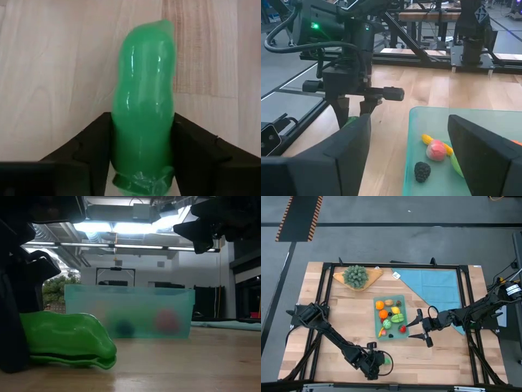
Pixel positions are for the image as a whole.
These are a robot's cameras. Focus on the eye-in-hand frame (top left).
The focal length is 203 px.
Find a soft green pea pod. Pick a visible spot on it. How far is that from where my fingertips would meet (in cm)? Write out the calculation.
Where the fingertips would meet: pixel (133, 121), depth: about 11.0 cm
Soft green pea pod: pixel (142, 96), depth: about 8.2 cm
Ahead = object depth - fingertip depth = 8.2 - 11.0 = -2.8 cm
Right of the fingertips: about 0.1 cm
Down from the fingertips: about -1.5 cm
Total distance = sqrt(ahead^2 + right^2 + down^2) = sqrt((-2.8)^2 + 0.1^2 + (-1.5)^2) = 3.2 cm
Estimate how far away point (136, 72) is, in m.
0.084
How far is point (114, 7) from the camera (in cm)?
11.4
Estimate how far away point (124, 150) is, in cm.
8.3
